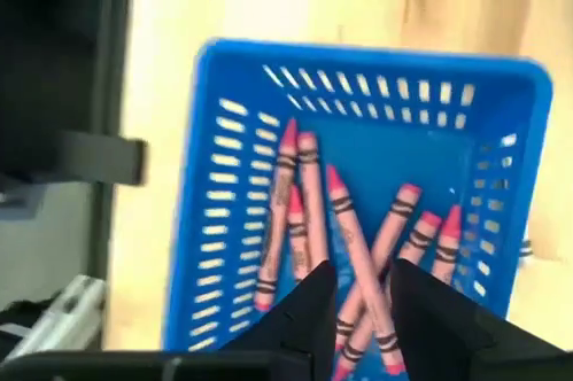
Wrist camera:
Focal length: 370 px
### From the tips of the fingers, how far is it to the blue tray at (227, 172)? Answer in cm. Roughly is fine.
About 8 centimeters.

